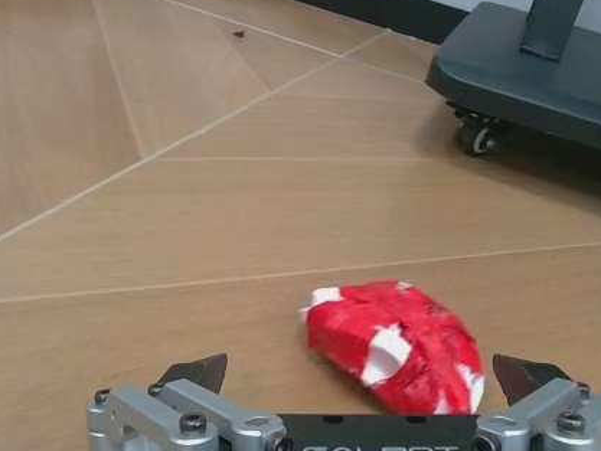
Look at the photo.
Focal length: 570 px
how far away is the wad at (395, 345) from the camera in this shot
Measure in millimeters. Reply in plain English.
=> The range from the camera to the wad at (395, 345) is 237 millimeters.
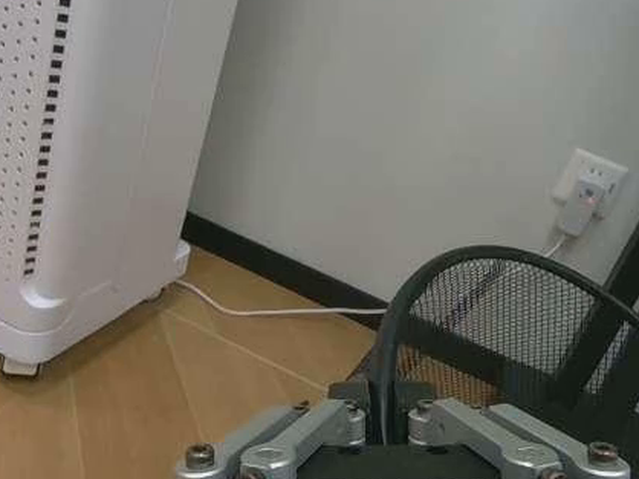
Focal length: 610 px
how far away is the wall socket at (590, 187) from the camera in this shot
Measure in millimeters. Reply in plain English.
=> The range from the camera to the wall socket at (590, 187) is 897 millimeters.
